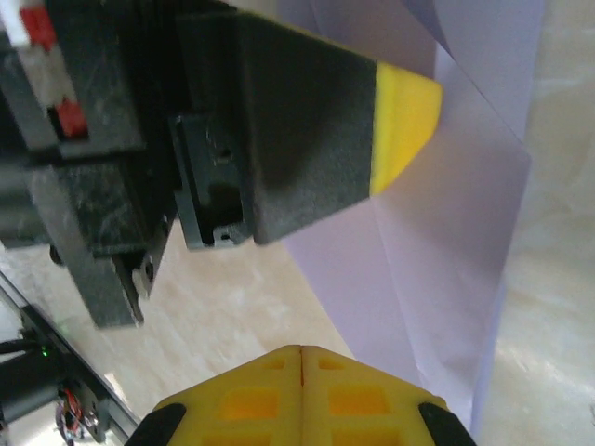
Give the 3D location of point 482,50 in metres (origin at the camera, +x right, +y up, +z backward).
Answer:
(0.056, 0.054, -0.110)

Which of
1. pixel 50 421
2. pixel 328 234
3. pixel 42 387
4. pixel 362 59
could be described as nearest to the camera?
pixel 362 59

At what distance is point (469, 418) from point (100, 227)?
14.2 cm

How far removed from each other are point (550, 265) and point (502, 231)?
0.017m

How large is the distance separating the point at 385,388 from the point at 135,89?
7.0 centimetres

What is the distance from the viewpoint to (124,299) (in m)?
0.079

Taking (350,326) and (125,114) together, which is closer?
(125,114)

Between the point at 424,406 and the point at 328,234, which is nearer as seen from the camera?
the point at 424,406

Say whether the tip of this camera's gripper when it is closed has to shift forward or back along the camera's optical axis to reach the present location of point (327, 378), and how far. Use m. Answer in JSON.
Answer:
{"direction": "back", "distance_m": 0.021}

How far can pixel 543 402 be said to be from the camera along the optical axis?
12.0 cm

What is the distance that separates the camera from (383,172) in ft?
0.327

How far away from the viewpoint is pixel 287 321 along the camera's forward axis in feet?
0.604

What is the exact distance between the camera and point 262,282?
189 millimetres

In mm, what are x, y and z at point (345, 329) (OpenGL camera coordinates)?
(21, -46, -163)

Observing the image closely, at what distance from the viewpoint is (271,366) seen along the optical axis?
80 millimetres

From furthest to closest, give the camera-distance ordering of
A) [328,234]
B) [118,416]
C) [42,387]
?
[42,387]
[118,416]
[328,234]

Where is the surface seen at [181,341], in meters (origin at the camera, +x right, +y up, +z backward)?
(-0.080, -0.079, -0.250)

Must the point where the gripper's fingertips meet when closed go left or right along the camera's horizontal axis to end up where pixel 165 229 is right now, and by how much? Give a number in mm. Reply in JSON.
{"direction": "left", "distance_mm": 33}

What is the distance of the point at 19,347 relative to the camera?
422 millimetres

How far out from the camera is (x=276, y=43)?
0.255 ft

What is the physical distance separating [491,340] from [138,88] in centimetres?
13.0

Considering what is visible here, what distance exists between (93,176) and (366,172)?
6.5 centimetres

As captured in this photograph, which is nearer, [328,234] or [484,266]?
[484,266]

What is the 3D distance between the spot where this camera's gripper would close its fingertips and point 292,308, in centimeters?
8.7

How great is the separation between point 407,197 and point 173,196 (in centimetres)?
8.2

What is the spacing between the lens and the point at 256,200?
0.097m

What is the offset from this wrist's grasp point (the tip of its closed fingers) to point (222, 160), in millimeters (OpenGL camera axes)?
(-20, 53, -1)
